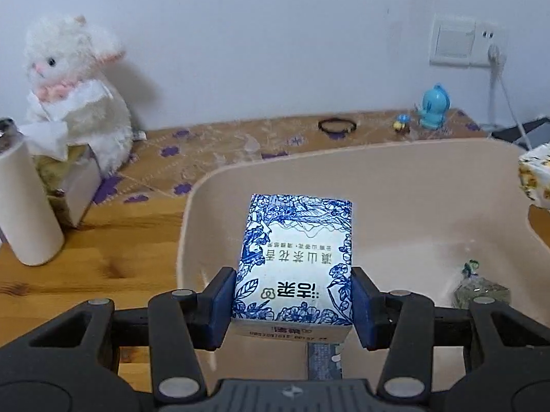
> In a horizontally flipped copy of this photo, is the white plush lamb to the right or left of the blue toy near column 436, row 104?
right
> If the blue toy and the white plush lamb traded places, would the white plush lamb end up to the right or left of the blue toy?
right
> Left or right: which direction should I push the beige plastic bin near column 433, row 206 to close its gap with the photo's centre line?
left
